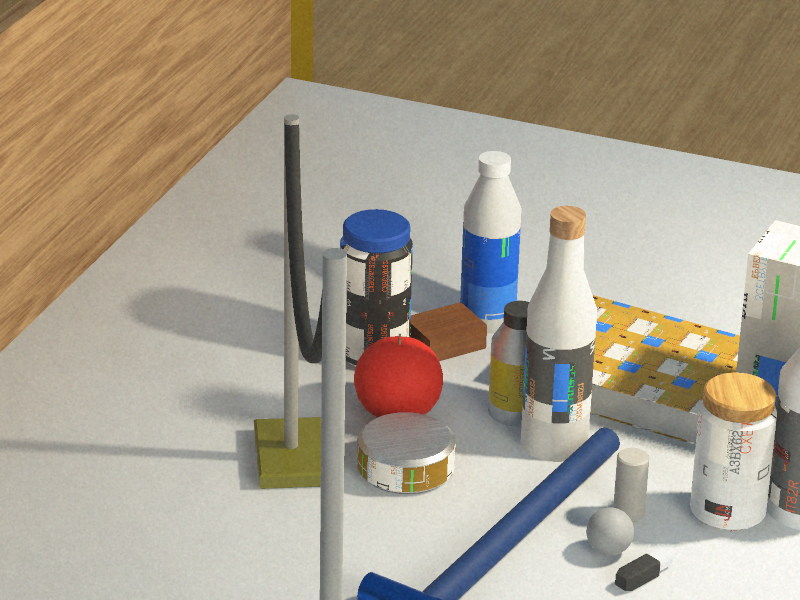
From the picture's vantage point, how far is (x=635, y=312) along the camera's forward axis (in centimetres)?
247.5

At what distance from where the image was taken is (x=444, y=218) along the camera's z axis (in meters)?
2.70

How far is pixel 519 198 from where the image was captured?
8.999 feet

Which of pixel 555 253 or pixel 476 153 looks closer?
pixel 555 253

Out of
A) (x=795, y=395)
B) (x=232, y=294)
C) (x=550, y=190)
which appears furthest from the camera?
(x=550, y=190)

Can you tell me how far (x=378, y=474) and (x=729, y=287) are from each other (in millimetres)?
507

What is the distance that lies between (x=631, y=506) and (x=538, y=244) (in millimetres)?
498

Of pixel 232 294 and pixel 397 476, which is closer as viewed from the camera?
pixel 397 476

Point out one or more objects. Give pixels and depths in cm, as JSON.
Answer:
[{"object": "bottle", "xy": [491, 241], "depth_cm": 245.0}, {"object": "can", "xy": [406, 453], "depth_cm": 224.9}]

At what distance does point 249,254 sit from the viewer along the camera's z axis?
103.31 inches

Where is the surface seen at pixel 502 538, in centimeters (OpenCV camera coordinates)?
(8.5, 19.7, 216.3)

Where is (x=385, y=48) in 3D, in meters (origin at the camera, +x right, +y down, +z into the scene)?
(-0.027, -0.469, 4.887)

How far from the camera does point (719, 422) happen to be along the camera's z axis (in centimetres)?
216.9

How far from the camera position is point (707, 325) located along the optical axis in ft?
8.27

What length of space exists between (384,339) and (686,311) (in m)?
0.35

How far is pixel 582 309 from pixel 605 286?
34.6cm

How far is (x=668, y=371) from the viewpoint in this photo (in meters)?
2.38

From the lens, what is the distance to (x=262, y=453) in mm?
2281
